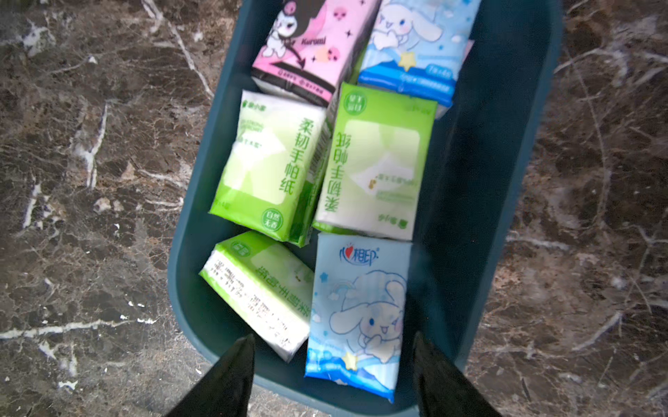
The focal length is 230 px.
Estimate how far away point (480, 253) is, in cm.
12.3
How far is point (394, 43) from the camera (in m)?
0.127
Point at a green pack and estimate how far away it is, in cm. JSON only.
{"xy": [261, 278], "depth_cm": 14.0}
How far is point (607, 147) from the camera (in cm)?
17.4
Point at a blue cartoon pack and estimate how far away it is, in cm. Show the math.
Position in the image: (360, 265)
Opposite edges: (311, 313), (403, 322)
Size in the image = √((403 - 311)² + (322 - 313)²) = 92 px
Real size ≈ 4.9 cm
Depth = focal length · real size / size in the image = 230 · 4.9 / 92 = 12.2 cm
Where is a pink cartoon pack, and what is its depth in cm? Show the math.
Position in the image: (318, 33)
Opposite edges: (274, 22), (354, 61)
Size in the image = √((354 - 274)² + (61 - 22)²) = 89 px
Real size ≈ 5.1 cm
Depth = focal length · real size / size in the image = 230 · 5.1 / 89 = 13.2 cm
